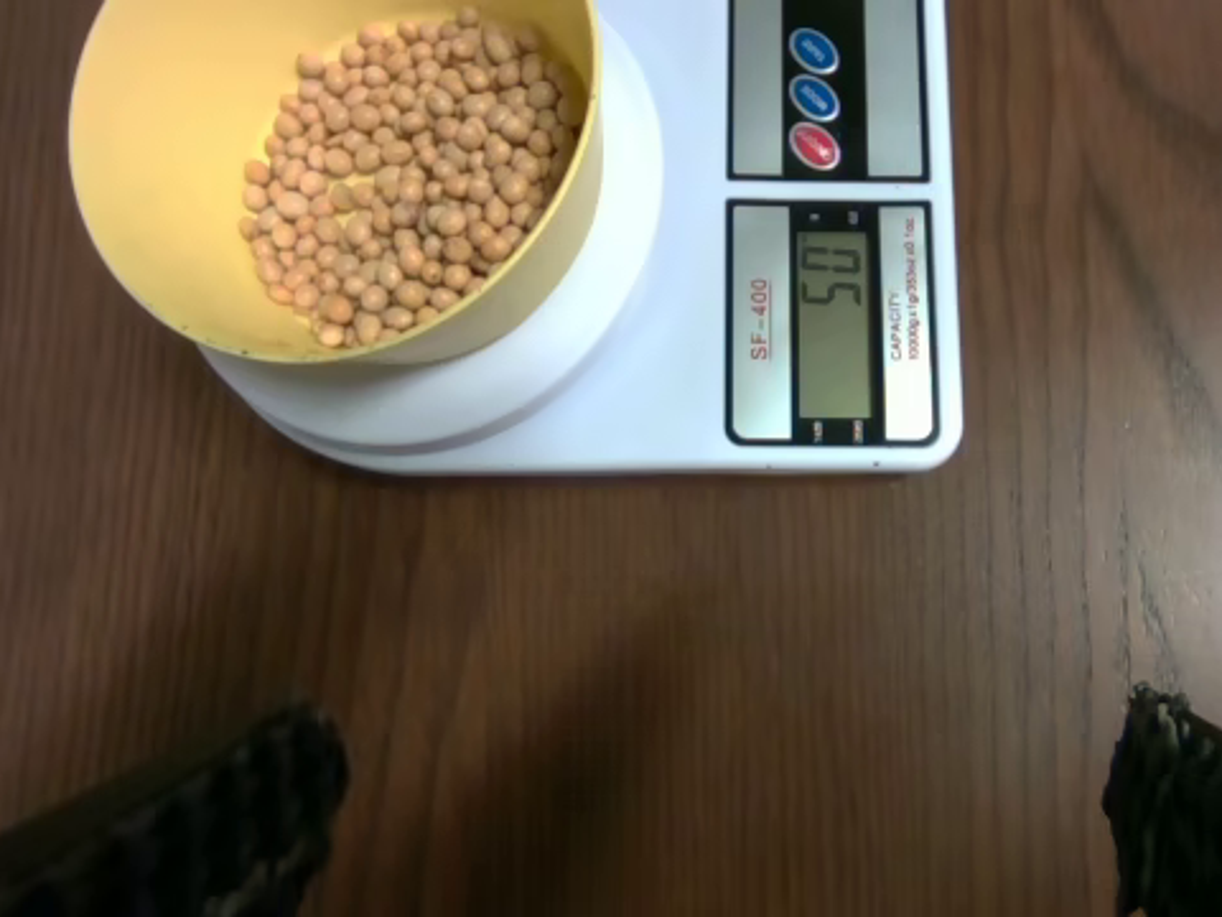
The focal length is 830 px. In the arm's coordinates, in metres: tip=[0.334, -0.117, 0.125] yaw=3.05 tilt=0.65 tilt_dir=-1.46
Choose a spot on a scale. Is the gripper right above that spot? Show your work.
Scale: at (675, 332)
Going straight down, the gripper lands at: (800, 674)
Offset right in the picture: about -0.030 m
Offset up in the picture: about 0.088 m
Picture right, in the arm's axes = (cos(yaw), sin(yaw)) = (cos(3.05), sin(3.05)) = (-0.996, 0.091)
Picture up, in the arm's axes = (-sin(yaw), cos(yaw)) = (-0.091, -0.996)
Move = offset right * picture right + offset up * picture up = -0.030 * (-0.996, 0.091) + 0.088 * (-0.091, -0.996) = (0.022, -0.090) m
Target = tip + move = (0.334, -0.117) + (0.022, -0.090) = (0.356, -0.207) m
Distance to move = sqrt(0.022^2 + (-0.090)^2) = 0.093 m
Lined up (within 0.02 m)? 0.093 >= 0.02, so no
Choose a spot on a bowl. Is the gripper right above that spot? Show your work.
Bowl: at (154, 179)
Going straight down, the gripper lands at: (800, 674)
Offset right in the picture: about -0.144 m
Offset up in the picture: about 0.113 m
Picture right, in the arm's axes = (cos(yaw), sin(yaw)) = (cos(3.05), sin(3.05)) = (-0.996, 0.091)
Picture up, in the arm's axes = (-sin(yaw), cos(yaw)) = (-0.091, -0.996)
Move = offset right * picture right + offset up * picture up = -0.144 * (-0.996, 0.091) + 0.113 * (-0.091, -0.996) = (0.133, -0.126) m
Target = tip + move = (0.334, -0.117) + (0.133, -0.126) = (0.467, -0.243) m
Distance to move = sqrt(0.133^2 + (-0.126)^2) = 0.183 m
Lined up (within 0.02 m)? 0.183 >= 0.02, so no
